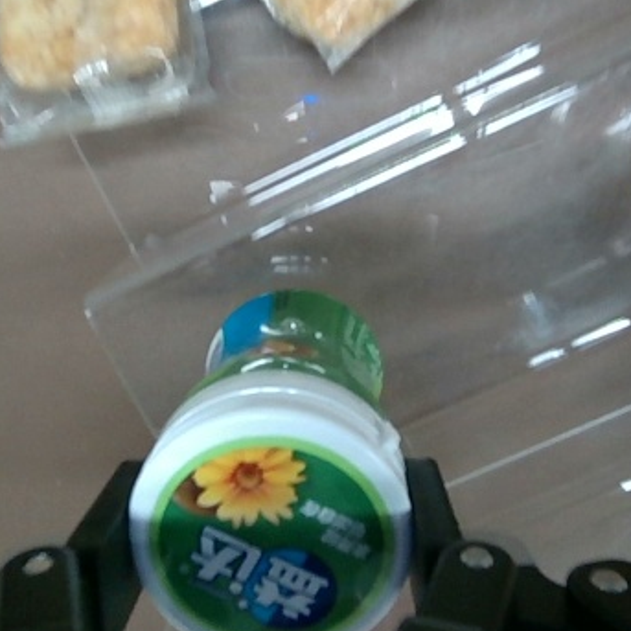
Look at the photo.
### Does the sunflower have a width larger than 4cm?
a) No
b) Yes
a

### At what distance from the camera does the sunflower appear?
a) 46.8cm
b) 13.1cm
c) 6.9cm
d) 24.7cm
b

